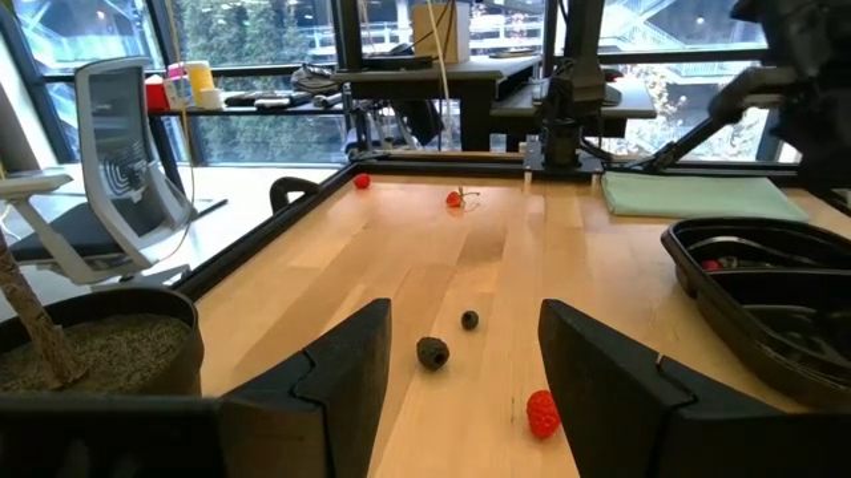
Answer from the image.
Hit the plant pot near (99, 306) from its left side, as seen in the image: would it move toward the picture's middle?
Yes
Two claims: the dark berry near (468, 318) is to the left of the black tupperware near (773, 299), or the dark berry near (468, 318) is to the right of the black tupperware near (773, 299), from the camera's view. Which direction appears in the true claim: right or left?
Left
Would choosing the black tupperware near (773, 299) be an error if the request was for whichever of the black tupperware near (773, 299) and the dark berry near (468, 318) is further left in the image?
Yes
